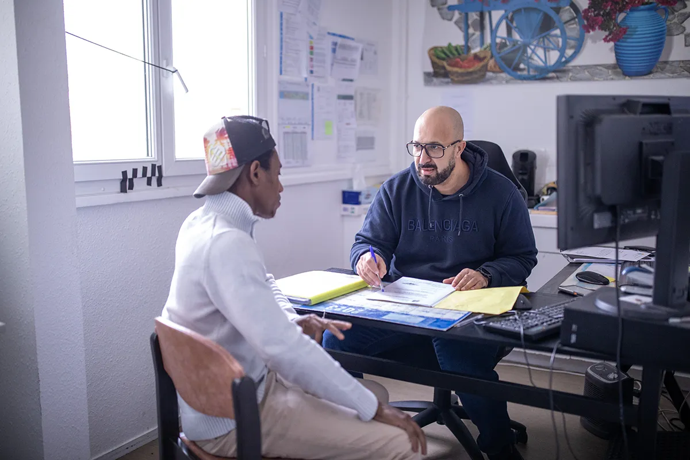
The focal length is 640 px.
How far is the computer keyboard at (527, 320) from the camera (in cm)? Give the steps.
Opposite edges: (484, 323), (570, 302)
Actual span ≈ 19.8 cm
Span in the image = √((570 - 484)² + (323 - 302)²) = 89 px
Depth = focal length × actual span / span in the image = 640 × 19.8 / 89 = 142.4 cm
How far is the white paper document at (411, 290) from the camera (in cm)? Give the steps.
Opposite edges: (367, 298), (454, 290)
Actual span ≈ 24.4 cm
Span in the image = √((454 - 367)² + (298 - 290)²) = 87 px
Depth = focal length × actual span / span in the image = 640 × 24.4 / 87 = 179.5 cm
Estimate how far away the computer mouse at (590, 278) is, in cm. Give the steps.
Opposite edges: (575, 275), (609, 281)
Actual span ≈ 10.1 cm
Span in the image = √((609 - 575)² + (281 - 275)²) = 35 px
Depth = focal length × actual span / span in the image = 640 × 10.1 / 35 = 184.7 cm
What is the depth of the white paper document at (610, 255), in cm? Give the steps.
Opposite edges: (561, 254), (649, 254)
Actual span ≈ 31.1 cm
Span in the image = 649 - 561 = 88 px
Depth = focal length × actual span / span in the image = 640 × 31.1 / 88 = 226.2 cm
